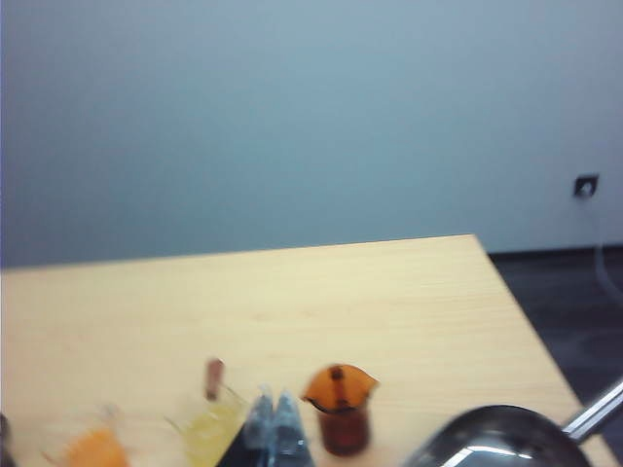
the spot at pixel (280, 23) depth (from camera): 1.54 m.
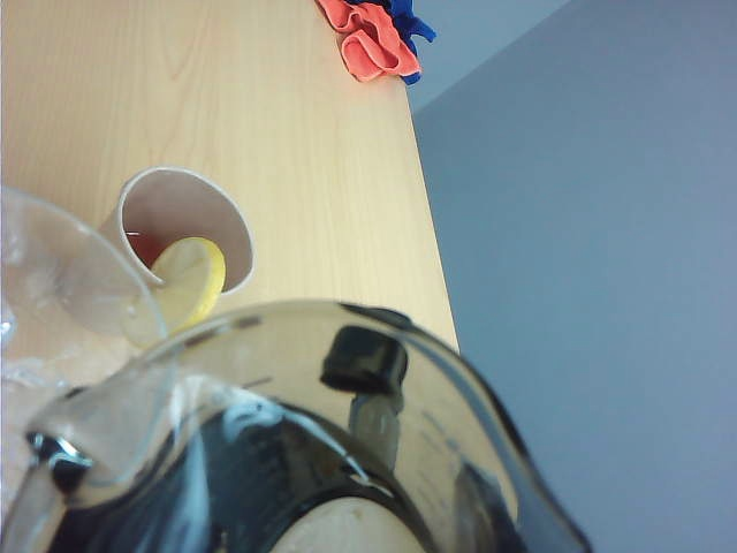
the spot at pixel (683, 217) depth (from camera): 1.45 m.
